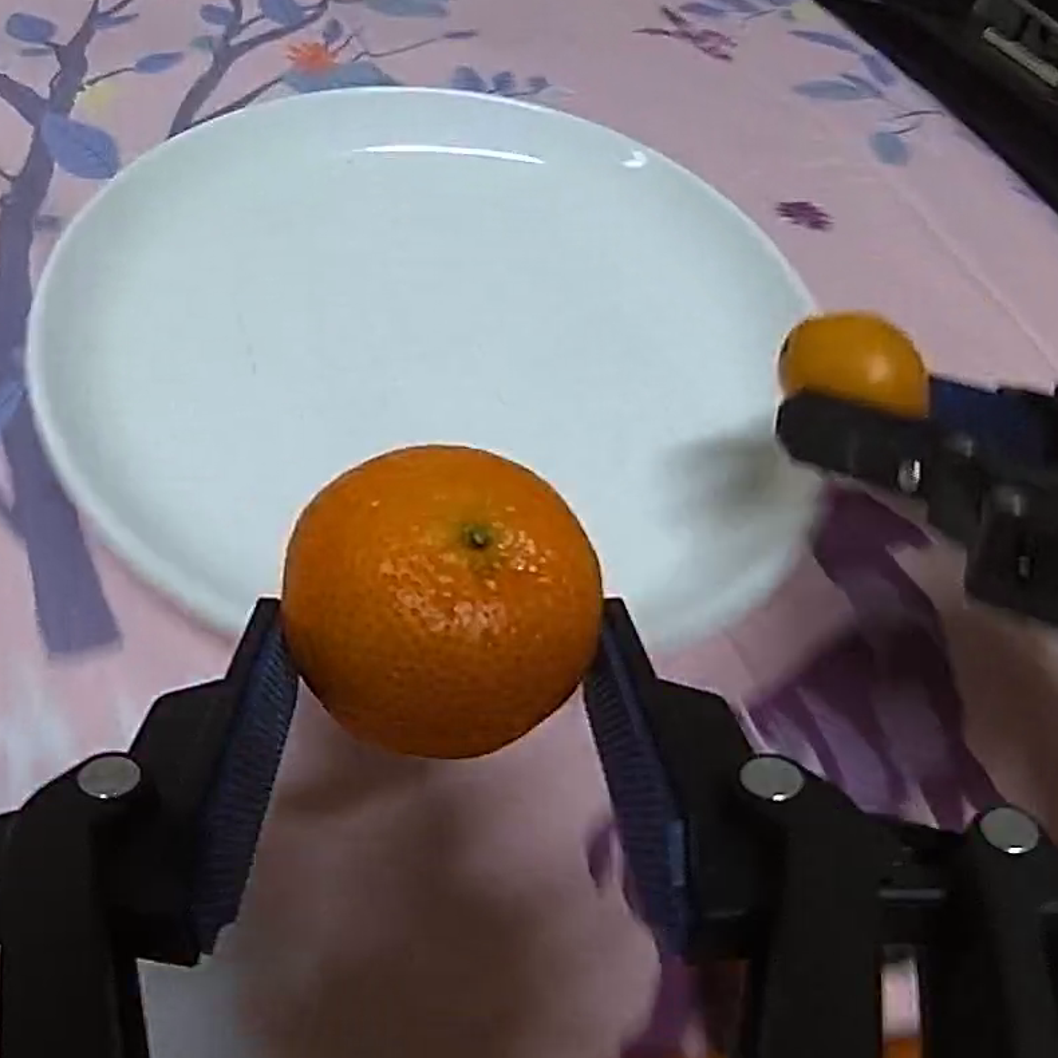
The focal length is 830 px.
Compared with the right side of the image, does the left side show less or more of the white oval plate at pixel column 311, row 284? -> more
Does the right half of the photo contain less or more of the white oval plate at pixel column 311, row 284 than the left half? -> less
